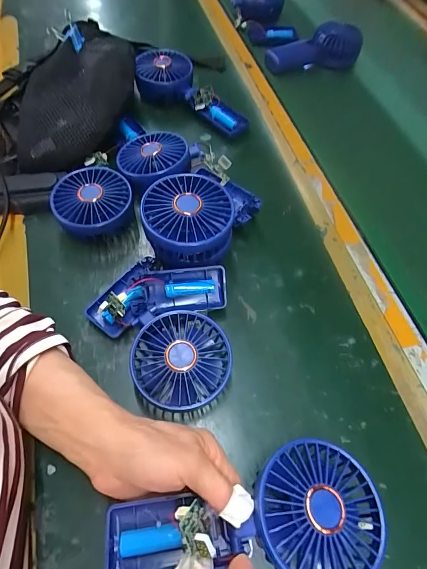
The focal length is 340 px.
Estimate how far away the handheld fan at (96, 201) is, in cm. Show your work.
Edge pixels: (49, 201), (133, 201)
Actual span ≈ 9.7 cm
Apparent span = 133 − 49 = 84 px
Depth = focal length × actual span ÷ apparent span = 340 × 9.7 ÷ 84 = 39.3 cm
